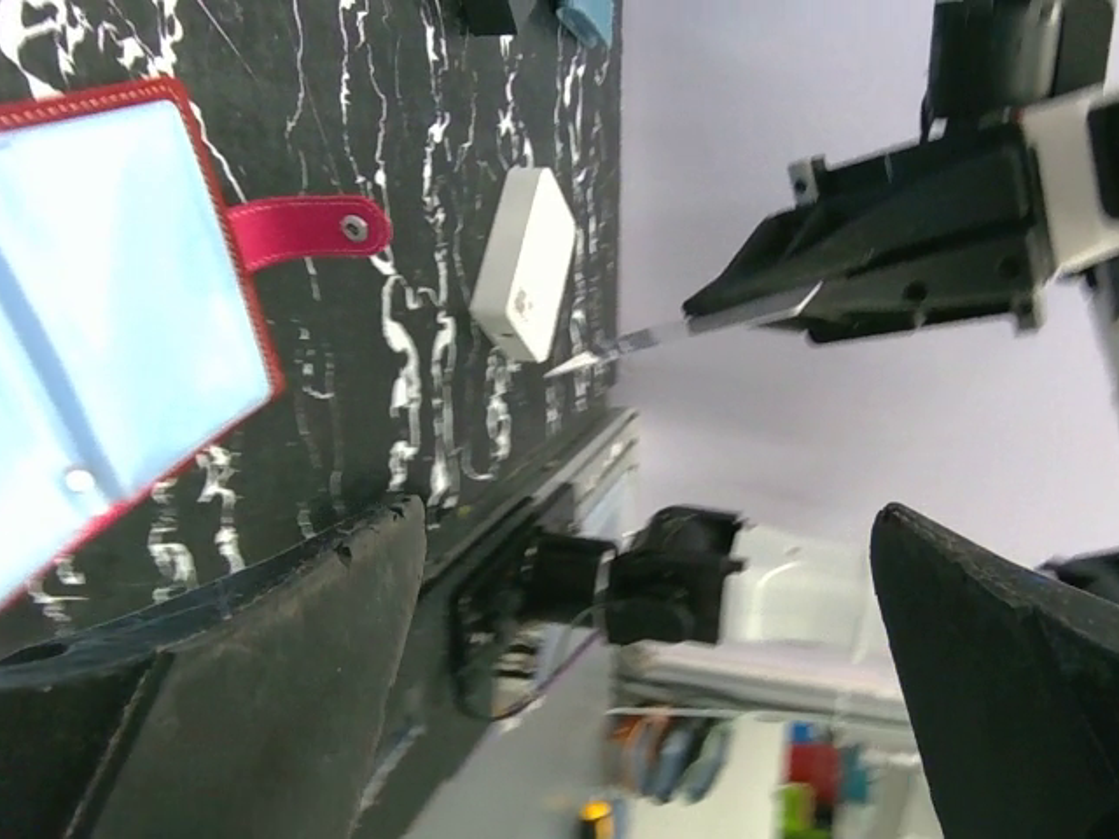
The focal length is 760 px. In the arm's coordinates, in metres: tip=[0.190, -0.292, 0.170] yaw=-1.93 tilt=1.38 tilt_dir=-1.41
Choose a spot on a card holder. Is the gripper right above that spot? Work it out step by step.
Card holder: pixel (105, 366)
Spot straight below the gripper: (19, 449)
Offset right in the picture ≈ 0.027 m
Offset up in the picture ≈ 0.013 m
Picture right, in the arm's axes = (cos(yaw), sin(yaw)) = (cos(-1.93), sin(-1.93)) = (-0.352, -0.936)
Picture up, in the arm's axes = (-sin(yaw), cos(yaw)) = (0.936, -0.352)
Move = offset right · picture right + offset up · picture up = 0.027 · (-0.352, -0.936) + 0.013 · (0.936, -0.352) = (0.003, -0.030) m
Target = tip + move = (0.190, -0.292) + (0.003, -0.030) = (0.193, -0.322) m
Length of the move = √(0.003² + (-0.030)²) = 0.030 m
Lined up (within 0.02 m)? 0.030 ≥ 0.02, so no
